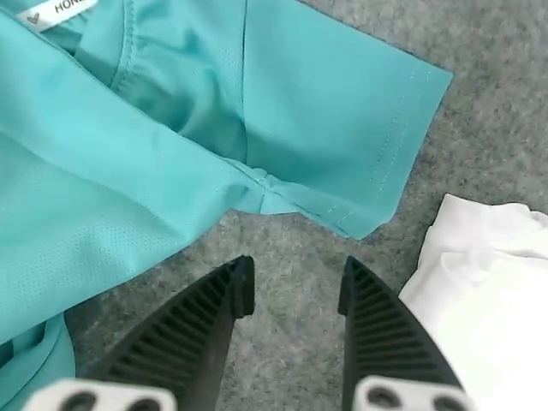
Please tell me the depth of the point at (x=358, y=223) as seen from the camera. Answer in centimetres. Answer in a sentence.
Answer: The point at (x=358, y=223) appears at a camera distance of 20.4 cm.
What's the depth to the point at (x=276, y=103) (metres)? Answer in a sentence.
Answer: From the viewpoint of this photo, the point at (x=276, y=103) is 0.190 m away.
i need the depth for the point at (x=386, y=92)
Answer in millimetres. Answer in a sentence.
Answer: From the viewpoint of this photo, the point at (x=386, y=92) is 192 mm away.
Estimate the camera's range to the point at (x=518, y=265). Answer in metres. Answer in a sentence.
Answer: The distance from the camera to the point at (x=518, y=265) is 0.211 m.
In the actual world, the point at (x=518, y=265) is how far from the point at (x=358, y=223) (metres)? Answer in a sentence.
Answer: A string stretched from the point at (x=518, y=265) to the point at (x=358, y=223) would measure 0.091 m.
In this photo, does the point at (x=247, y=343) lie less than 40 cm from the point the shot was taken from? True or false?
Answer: true
